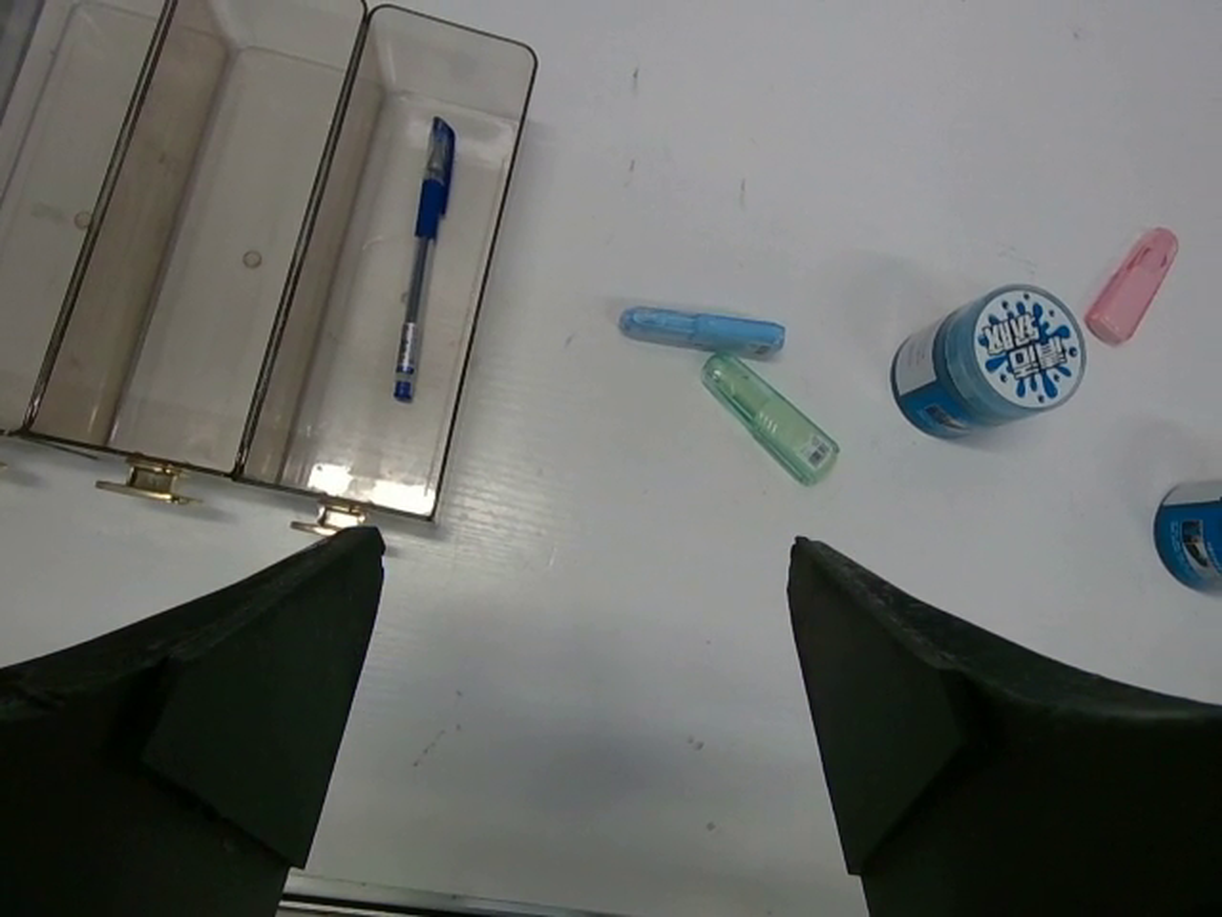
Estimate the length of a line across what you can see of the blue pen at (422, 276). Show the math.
True span ≈ 14.7 cm
Edges: (403, 402), (446, 122)
Span in pixels = √((446 - 403)² + (402 - 122)²) = 283 px
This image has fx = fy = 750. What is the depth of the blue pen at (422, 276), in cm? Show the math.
Distance = focal length × true span / span in pixels = 750 × 14.7 / 283 = 39.0 cm
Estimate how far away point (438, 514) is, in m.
0.37
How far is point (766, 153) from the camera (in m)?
0.42
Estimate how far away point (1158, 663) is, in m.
0.42
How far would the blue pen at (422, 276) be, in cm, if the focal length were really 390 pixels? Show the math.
Distance = focal length × true span / span in pixels = 390 × 14.7 / 283 = 20.3 cm
